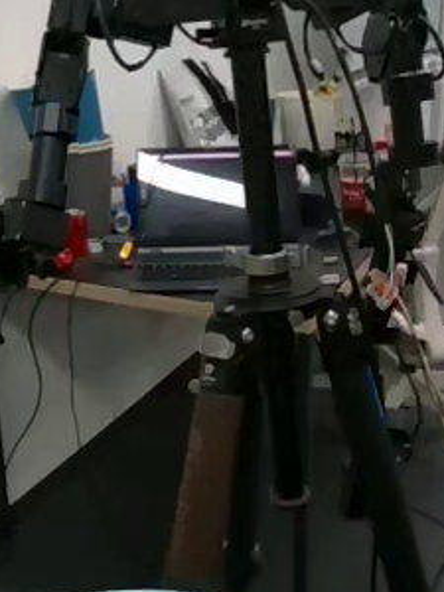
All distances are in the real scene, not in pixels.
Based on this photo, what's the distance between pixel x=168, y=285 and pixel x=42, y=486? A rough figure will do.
Around 0.9 meters, point to point.
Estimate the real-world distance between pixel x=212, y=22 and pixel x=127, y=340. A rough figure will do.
The distance is about 1.8 meters.
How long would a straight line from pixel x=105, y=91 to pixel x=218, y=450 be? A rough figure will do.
My estimate is 1.6 meters.
